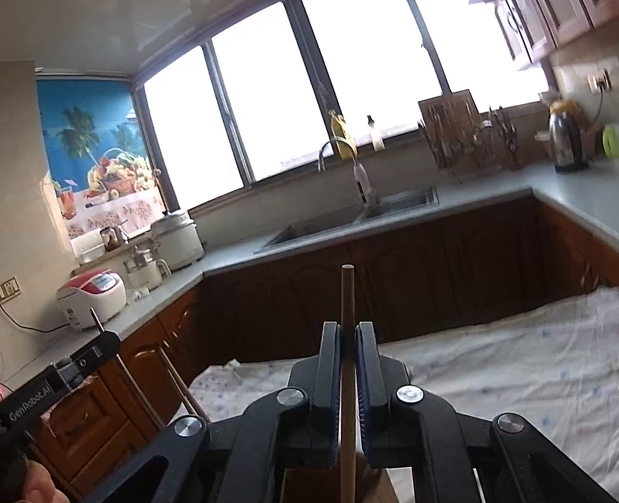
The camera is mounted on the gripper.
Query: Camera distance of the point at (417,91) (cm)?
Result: about 161 cm
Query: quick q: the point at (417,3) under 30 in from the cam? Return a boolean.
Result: false
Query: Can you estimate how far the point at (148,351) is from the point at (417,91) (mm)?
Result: about 1812 mm
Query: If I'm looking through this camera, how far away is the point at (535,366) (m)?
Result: about 0.34 m
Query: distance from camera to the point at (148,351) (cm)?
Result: about 112 cm
